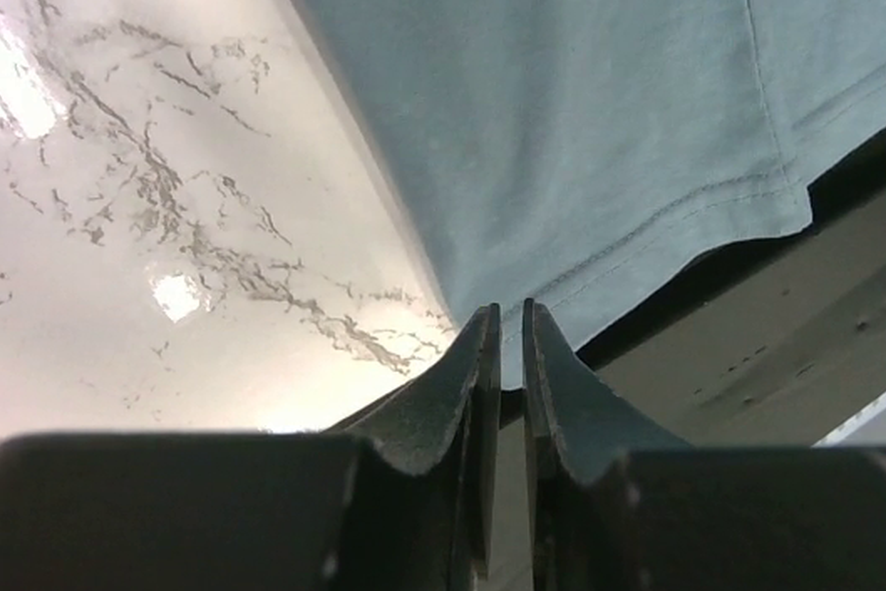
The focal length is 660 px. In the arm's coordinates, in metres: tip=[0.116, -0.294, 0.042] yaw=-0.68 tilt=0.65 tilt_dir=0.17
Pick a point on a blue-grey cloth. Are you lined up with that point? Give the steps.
Blue-grey cloth: at (608, 44)
Where the gripper would land if it went straight down: (451, 264)
Error right in the image ≈ 0.045 m
Error up in the image ≈ 0.056 m
Image right, in the arm's axes = (cos(yaw), sin(yaw)) = (cos(-0.68), sin(-0.68)) = (0.778, -0.629)
Image up, in the arm's axes = (-sin(yaw), cos(yaw)) = (0.629, 0.778)
Move = error right * image right + error up * image up = 0.045 * (0.778, -0.629) + 0.056 * (0.629, 0.778) = (0.070, 0.015) m
New position = tip + move = (0.116, -0.294) + (0.070, 0.015) = (0.186, -0.279) m
Length of the move = sqrt(0.070^2 + 0.015^2) = 0.072 m
Lined up (within 0.02 m)? 0.072 >= 0.02, so no
